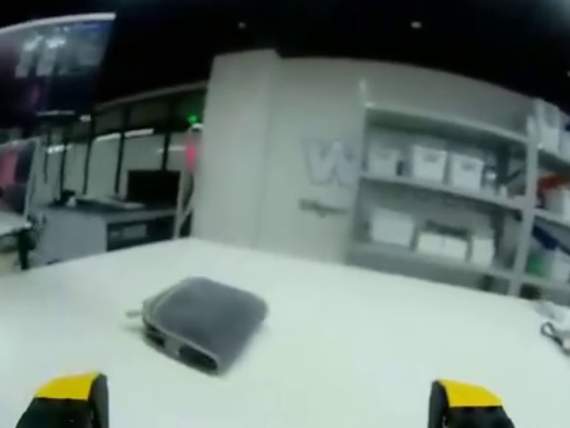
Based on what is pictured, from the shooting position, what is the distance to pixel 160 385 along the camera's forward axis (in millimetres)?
294

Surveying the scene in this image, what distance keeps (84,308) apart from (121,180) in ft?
14.29

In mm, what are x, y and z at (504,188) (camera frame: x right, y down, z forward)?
(1951, -296, 2005)

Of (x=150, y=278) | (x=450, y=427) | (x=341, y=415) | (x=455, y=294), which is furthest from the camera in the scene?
(x=455, y=294)

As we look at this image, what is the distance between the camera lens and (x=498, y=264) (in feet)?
7.15

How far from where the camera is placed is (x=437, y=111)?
2517mm

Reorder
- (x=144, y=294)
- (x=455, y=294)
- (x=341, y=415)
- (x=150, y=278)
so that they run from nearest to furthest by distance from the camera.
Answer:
(x=341, y=415) → (x=144, y=294) → (x=150, y=278) → (x=455, y=294)

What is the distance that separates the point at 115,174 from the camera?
413.0cm

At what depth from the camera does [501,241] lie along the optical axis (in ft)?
7.62

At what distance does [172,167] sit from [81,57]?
342.5 cm

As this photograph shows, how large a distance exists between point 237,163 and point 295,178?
0.62 m

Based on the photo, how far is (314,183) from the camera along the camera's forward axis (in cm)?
289.7

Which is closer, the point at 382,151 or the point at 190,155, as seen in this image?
the point at 382,151

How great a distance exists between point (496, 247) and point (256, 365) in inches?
116.49

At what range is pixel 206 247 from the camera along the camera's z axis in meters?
1.19

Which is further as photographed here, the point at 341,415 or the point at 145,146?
the point at 145,146

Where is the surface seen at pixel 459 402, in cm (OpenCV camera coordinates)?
(6.4, 6.2, 7.0)

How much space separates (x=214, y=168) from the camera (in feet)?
9.85

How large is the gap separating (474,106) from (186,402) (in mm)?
3303

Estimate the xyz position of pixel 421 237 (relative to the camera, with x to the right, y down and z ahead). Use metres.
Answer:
(1.192, 0.174, 2.297)

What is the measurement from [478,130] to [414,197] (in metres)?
0.94

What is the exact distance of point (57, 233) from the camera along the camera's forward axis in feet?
7.43

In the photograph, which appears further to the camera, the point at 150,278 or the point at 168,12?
the point at 168,12
